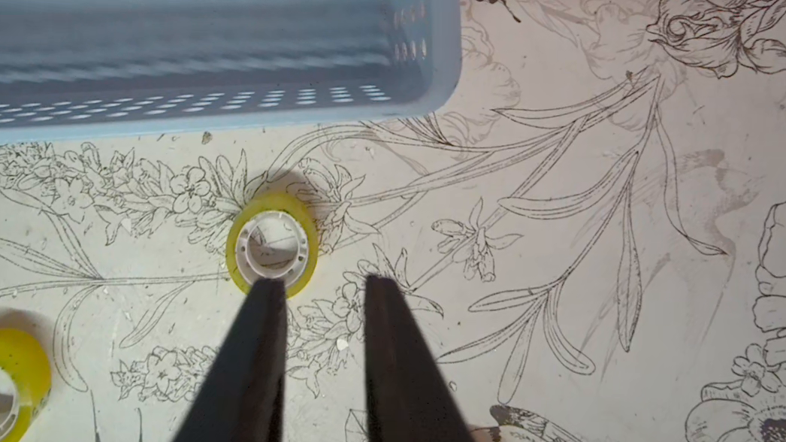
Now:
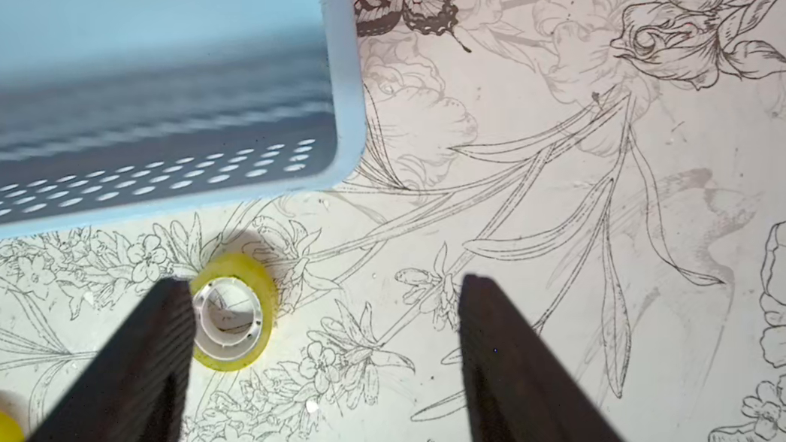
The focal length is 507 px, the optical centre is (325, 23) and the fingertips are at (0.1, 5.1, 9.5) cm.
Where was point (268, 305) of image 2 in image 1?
[312, 241]
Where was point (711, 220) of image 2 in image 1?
[721, 196]
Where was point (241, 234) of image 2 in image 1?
[286, 174]
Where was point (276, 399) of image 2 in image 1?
[307, 335]
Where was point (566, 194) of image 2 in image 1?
[595, 162]
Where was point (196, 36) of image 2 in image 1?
out of view
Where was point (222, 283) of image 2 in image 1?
[267, 218]
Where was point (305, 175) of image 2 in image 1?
[399, 103]
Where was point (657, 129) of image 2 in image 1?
[681, 110]
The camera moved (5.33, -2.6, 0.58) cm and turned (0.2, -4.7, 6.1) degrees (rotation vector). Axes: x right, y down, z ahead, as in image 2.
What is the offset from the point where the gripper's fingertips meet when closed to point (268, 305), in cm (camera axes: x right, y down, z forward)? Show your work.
In image 1: (312, 241)
Lens distortion: small
Without the rotation = (312, 241) rotated by (-0.2, 4.7, -6.1) degrees = (377, 242)
Shift in x = 377 − 268 = 109 px
Pixels from centre = 377 − 325 = 52 px
Depth = (focal length × move right − pixels from centre × move ahead) / shift = (507 × 5.33 − 52 × 0.58) / 109 = (2702.31 − 30.16) / 109 = 2672.15 / 109 = 24.5 cm
Right of the camera ≈ -2.7 cm
Down from the camera ≈ 12.7 cm
Offset = (right, down, depth) − fingertips = (-2.7, 12.7, 24.5) − (0.1, 5.1, 9.5) = (-2.8, 7.6, 15.0) cm
Between the fingers? no
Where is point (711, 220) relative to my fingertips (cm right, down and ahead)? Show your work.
In image 1: (721, 196)
Lens distortion: small
Without the rotation = (721, 196) rotated by (-0.2, 4.7, -6.1) degrees = (811, 162)
Shift in x = 811 − 711 = 100 px
Pixels from centre = 811 − 325 = 486 px
Depth = (focal length × move right − pixels from centre × move ahead) / shift = (507 × 5.33 − 486 × 0.58) / 100 = (2702.31 − 281.88) / 100 = 2420.43 / 100 = 24.2 cm
Right of the camera ≈ 18.5 cm
Down from the camera ≈ 8.8 cm
Offset = (right, down, depth) − fingertips = (18.5, 8.8, 24.2) − (0.1, 5.1, 9.5) = (18.4, 3.7, 14.7) cm
Between the fingers? no
